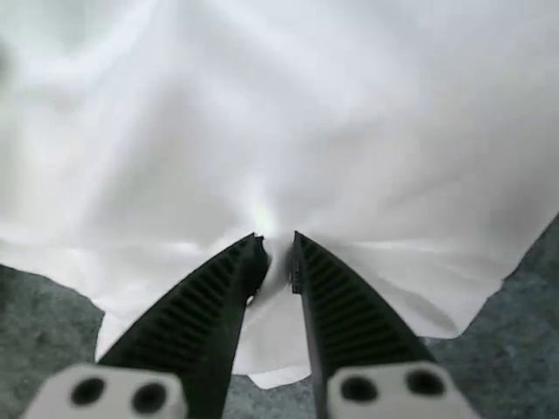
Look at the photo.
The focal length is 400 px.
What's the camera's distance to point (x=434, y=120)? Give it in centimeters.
12.1cm.
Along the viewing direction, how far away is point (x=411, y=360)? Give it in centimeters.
8.3cm.
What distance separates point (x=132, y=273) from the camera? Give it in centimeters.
15.3cm.
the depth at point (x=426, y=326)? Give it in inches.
5.6in.
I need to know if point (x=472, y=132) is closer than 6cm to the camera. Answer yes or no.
No.
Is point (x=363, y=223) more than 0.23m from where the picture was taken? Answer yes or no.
No.
